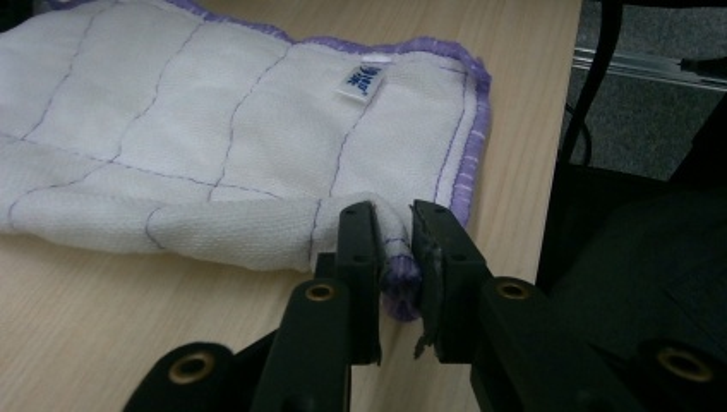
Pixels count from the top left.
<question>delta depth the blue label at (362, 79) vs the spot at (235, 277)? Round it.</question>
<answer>0.03 meters more distance.</answer>
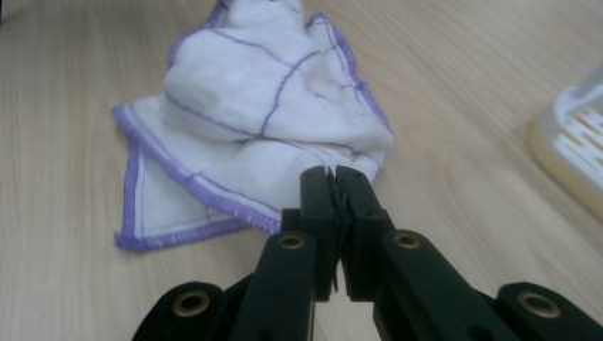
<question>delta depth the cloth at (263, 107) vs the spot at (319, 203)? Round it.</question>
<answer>0.04 meters more distance.</answer>
